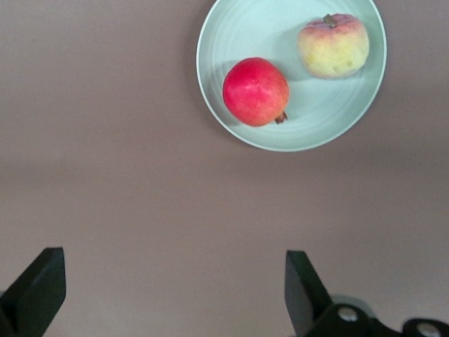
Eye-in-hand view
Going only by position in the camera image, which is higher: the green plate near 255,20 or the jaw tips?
The green plate near 255,20

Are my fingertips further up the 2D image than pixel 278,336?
Yes

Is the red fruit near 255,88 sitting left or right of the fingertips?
Right

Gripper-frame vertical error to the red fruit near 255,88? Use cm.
Up: 6.7 cm

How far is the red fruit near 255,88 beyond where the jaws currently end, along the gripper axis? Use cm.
25.8 cm

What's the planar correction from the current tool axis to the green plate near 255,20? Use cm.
Right: 7.8 cm and up: 14.8 cm

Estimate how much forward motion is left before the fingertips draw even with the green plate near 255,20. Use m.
0.314 m

